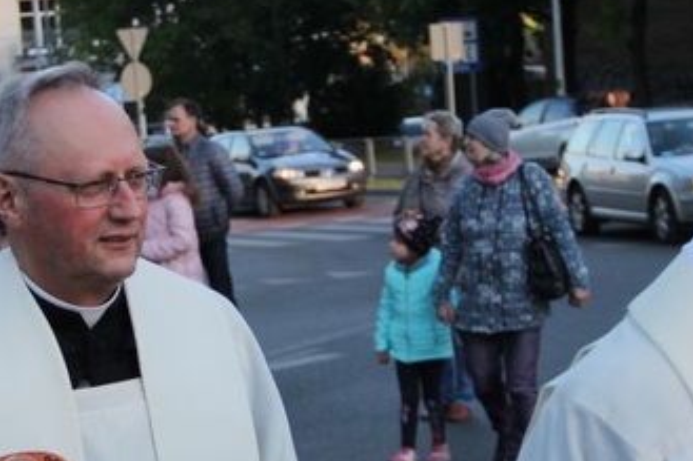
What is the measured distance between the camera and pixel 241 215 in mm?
34264

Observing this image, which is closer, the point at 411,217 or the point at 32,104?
the point at 32,104

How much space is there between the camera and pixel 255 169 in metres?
33.5

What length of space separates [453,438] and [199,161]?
3.10 metres

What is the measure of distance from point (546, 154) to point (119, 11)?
26.9m

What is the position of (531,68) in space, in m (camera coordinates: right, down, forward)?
(5.32, -4.66, 53.09)

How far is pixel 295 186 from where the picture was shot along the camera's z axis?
33.0 m

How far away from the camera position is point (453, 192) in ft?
32.9

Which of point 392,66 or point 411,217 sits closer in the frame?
point 411,217

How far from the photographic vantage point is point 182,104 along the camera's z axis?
1285 centimetres

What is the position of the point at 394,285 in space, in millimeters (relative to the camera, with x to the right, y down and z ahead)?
(264, 301, 9959)

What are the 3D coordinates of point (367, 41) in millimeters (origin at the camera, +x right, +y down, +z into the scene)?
(612, -5670, 54840)

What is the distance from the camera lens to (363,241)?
26936 millimetres

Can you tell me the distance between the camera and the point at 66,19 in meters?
57.7

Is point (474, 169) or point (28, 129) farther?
point (474, 169)

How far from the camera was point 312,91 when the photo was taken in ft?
179

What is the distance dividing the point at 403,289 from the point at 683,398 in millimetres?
7908

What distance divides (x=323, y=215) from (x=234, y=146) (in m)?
2.57

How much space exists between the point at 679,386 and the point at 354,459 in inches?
328

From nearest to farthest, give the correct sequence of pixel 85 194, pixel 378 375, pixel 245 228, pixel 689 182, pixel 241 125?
pixel 85 194, pixel 378 375, pixel 689 182, pixel 245 228, pixel 241 125

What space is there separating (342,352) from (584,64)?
116 ft

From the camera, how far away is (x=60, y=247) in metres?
3.10

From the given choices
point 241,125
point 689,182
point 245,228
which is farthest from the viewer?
point 241,125
